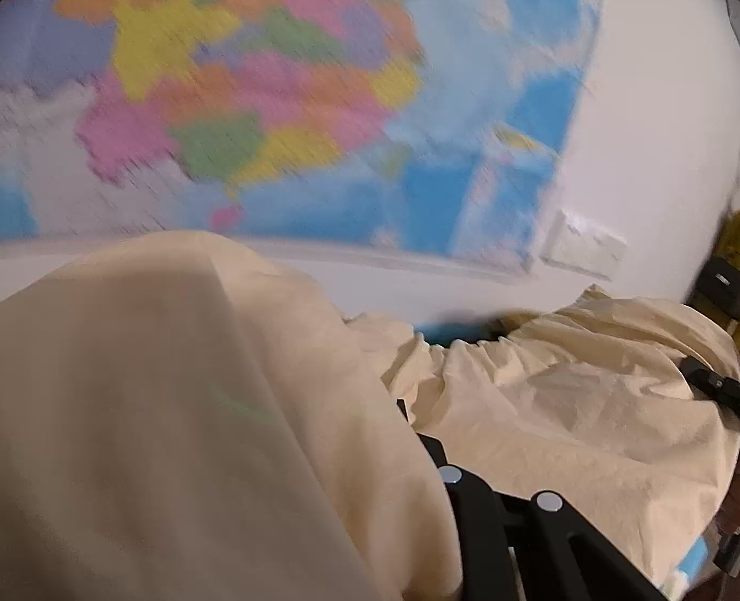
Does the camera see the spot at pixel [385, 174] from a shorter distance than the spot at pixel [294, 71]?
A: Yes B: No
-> B
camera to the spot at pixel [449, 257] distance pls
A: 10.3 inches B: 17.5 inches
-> B
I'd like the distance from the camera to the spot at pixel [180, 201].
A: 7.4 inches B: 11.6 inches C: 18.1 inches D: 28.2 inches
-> B
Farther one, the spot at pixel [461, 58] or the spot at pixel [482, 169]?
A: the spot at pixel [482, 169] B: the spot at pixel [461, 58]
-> A
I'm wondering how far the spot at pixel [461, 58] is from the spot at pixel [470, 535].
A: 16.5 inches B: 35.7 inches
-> A
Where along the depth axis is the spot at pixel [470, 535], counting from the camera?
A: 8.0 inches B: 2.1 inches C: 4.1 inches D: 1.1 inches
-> B
